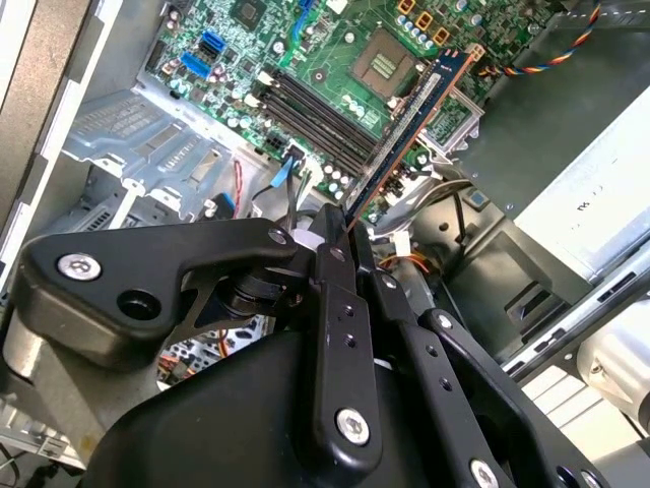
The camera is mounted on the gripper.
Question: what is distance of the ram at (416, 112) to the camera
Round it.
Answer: 14 centimetres.

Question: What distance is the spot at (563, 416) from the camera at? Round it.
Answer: 55 centimetres.

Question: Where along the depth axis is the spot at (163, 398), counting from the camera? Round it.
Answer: 6 centimetres.

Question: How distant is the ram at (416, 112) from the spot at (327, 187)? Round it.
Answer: 24 centimetres.

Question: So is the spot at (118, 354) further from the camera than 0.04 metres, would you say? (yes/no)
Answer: Yes.

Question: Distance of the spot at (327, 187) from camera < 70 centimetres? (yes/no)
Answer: Yes.

